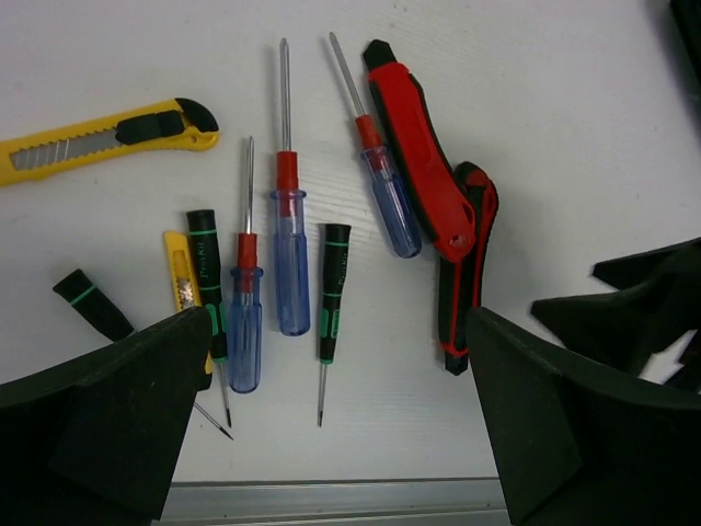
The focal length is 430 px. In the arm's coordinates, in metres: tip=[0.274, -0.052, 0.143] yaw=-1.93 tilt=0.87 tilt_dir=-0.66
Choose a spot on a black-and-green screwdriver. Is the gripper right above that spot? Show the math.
Black-and-green screwdriver: at (336, 235)
Spot straight below the gripper: (277, 282)
Error right in the image ≈ 0.039 m
Error up in the image ≈ 0.030 m
Image right, in the arm's axes = (cos(yaw), sin(yaw)) = (cos(-1.93), sin(-1.93)) = (-0.352, -0.936)
Image up, in the arm's axes = (-sin(yaw), cos(yaw)) = (0.936, -0.352)
Move = error right × image right + error up × image up = 0.039 × (-0.352, -0.936) + 0.030 × (0.936, -0.352) = (0.014, -0.047) m
Goal = tip + move = (0.274, -0.052) + (0.014, -0.047) = (0.288, -0.099) m
Length of the move = √(0.014² + (-0.047)²) = 0.049 m
Lined up (within 0.02 m)? 0.049 ≥ 0.02, so no
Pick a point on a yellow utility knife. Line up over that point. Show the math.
Yellow utility knife: at (176, 123)
Spot straight below the gripper: (277, 282)
Error right in the image ≈ -0.057 m
Error up in the image ≈ 0.094 m
Image right, in the arm's axes = (cos(yaw), sin(yaw)) = (cos(-1.93), sin(-1.93)) = (-0.352, -0.936)
Image up, in the arm's axes = (-sin(yaw), cos(yaw)) = (0.936, -0.352)
Move = error right × image right + error up × image up = -0.057 × (-0.352, -0.936) + 0.094 × (0.936, -0.352) = (0.108, 0.020) m
Goal = tip + move = (0.274, -0.052) + (0.108, 0.020) = (0.382, -0.032) m
Length of the move = √(0.108² + 0.020²) = 0.110 m
Lined up before the move (within 0.02 m)? 0.110 ≥ 0.02, so no
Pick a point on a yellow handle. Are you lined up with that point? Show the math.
Yellow handle: at (193, 139)
Spot straight below the gripper: (277, 282)
Error right in the image ≈ -0.049 m
Error up in the image ≈ 0.087 m
Image right, in the arm's axes = (cos(yaw), sin(yaw)) = (cos(-1.93), sin(-1.93)) = (-0.352, -0.936)
Image up, in the arm's axes = (-sin(yaw), cos(yaw)) = (0.936, -0.352)
Move = error right × image right + error up × image up = -0.049 × (-0.352, -0.936) + 0.087 × (0.936, -0.352) = (0.099, 0.015) m
Goal = tip + move = (0.274, -0.052) + (0.099, 0.015) = (0.373, -0.037) m
Length of the move = √(0.099² + 0.015²) = 0.100 m
Lined up (within 0.02 m)? 0.100 ≥ 0.02, so no
